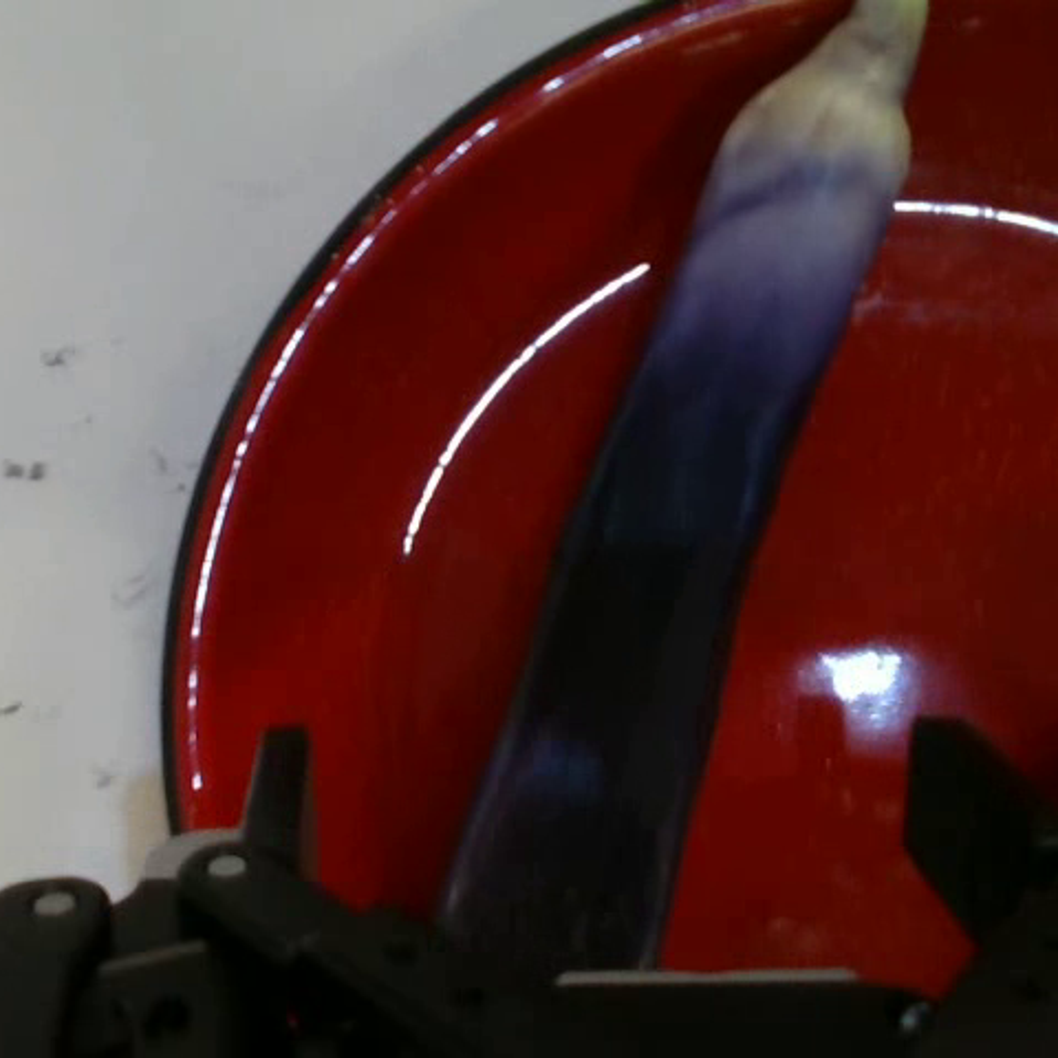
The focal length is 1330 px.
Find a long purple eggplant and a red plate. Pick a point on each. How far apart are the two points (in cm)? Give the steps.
Long purple eggplant: pixel (560, 882), depth: about 21.2 cm
Red plate: pixel (428, 395), depth: about 25.4 cm
Difference in the image plane: about 8.4 cm
Depth difference = 25.4 - 21.2 = 4.2 cm
Straight-line distance = sqrt(difference in the image plane^2 + depth difference^2) = sqrt(8.4^2 + 4.2^2) = 9.4 cm
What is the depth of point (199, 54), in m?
0.278
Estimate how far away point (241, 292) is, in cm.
27.1
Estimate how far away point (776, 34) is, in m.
0.221
